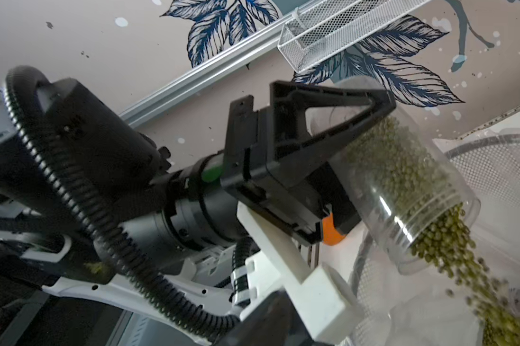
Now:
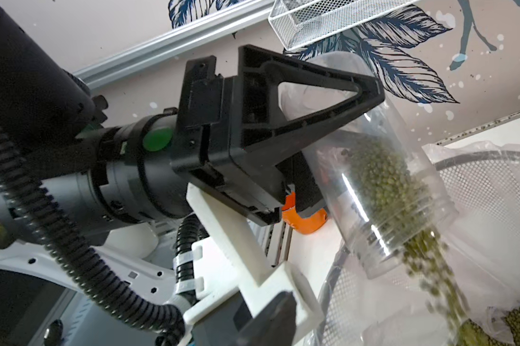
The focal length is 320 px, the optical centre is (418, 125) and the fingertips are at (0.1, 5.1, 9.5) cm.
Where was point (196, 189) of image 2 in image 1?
[245, 207]
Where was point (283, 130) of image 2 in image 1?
[309, 143]
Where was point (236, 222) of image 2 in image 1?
[281, 237]
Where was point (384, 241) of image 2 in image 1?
[406, 229]
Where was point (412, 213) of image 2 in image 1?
[429, 201]
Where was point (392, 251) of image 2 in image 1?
[414, 237]
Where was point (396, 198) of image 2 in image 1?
[414, 191]
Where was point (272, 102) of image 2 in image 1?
[300, 125]
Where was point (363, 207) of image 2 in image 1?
[385, 202]
